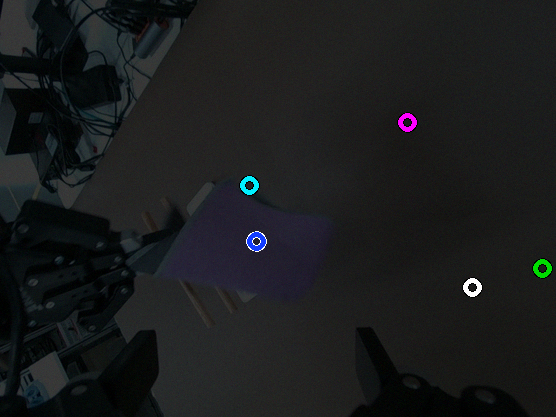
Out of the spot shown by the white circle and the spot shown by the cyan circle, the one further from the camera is the spot shown by the cyan circle.
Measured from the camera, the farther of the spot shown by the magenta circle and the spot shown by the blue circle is the spot shown by the magenta circle.
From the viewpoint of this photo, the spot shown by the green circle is 14.5 inches away.
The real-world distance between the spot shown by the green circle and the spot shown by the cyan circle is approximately 16.7 inches.
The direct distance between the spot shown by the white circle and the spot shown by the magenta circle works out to 8.7 inches.
